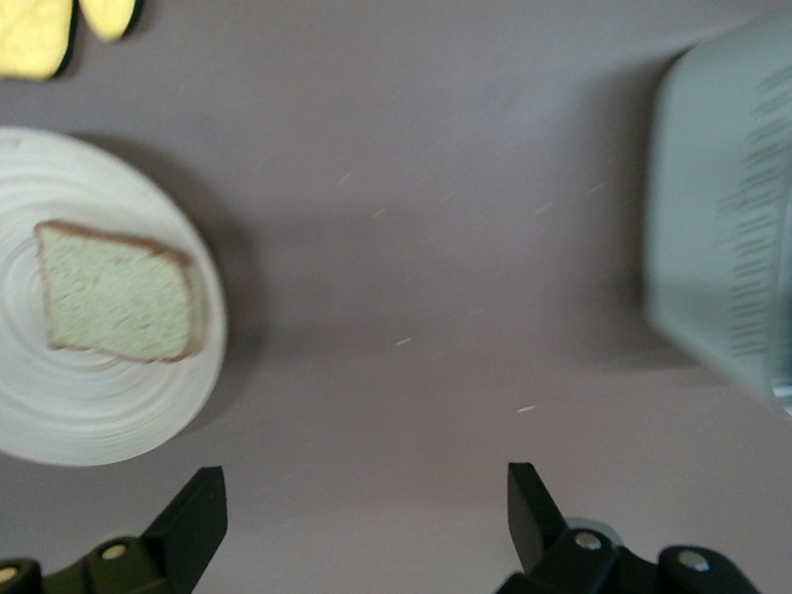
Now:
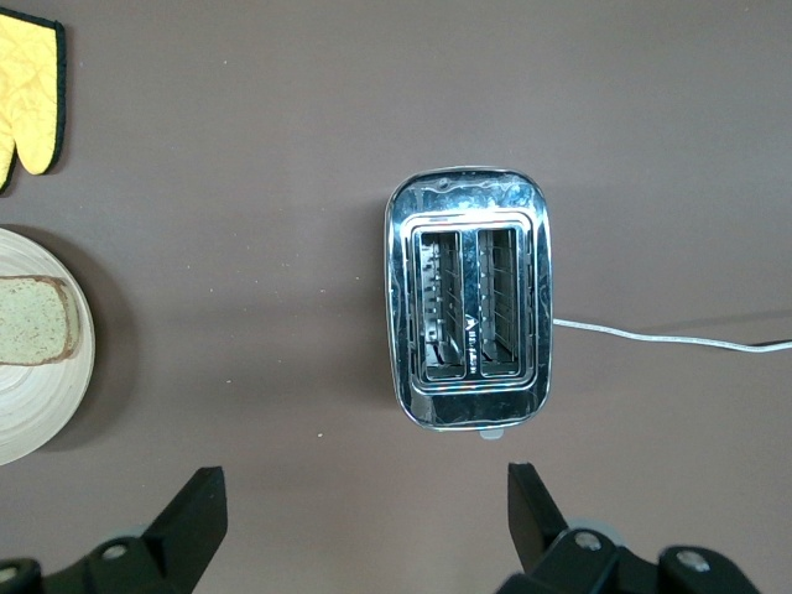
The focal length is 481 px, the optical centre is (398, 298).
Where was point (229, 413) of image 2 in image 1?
[405, 384]
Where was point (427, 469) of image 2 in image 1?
[672, 448]
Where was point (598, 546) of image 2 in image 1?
on the gripper
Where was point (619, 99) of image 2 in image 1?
out of view
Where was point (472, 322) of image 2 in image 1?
out of view
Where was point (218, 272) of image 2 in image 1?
[390, 184]
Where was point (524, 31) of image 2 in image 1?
out of view
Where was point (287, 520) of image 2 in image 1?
[479, 513]
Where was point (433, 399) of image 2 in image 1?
out of view
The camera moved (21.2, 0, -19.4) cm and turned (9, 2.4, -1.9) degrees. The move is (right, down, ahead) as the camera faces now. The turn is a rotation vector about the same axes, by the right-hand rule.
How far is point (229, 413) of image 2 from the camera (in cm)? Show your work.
In image 1: (405, 384)
Lens distortion: small
Corrected for the turn = (405, 384) rotated by (-9, -2.4, 1.9) degrees = (380, 465)
Disparity in x = 380 − 229 = 151 px
Pixels from centre = 380 − 398 = -18 px
Depth = (focal length × move right − pixels from centre × move ahead) / disparity = (481 × 21.2 − (-18) × (-19.4)) / 151 = (10197.2 − 349.2) / 151 = 9848 / 151 = 65.2 cm
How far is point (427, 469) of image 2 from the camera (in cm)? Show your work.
In image 1: (672, 448)
Lens distortion: small
Corrected for the turn = (672, 448) rotated by (-9, -2.4, 1.9) degrees = (656, 541)
Disparity in x = 656 − 427 = 229 px
Pixels from centre = 656 − 398 = 258 px
Depth = (focal length × move right − pixels from centre × move ahead) / disparity = (481 × 21.2 − 258 × (-19.4)) / 229 = (10197.2 − (-5005.2)) / 229 = 15202.4 / 229 = 66.4 cm
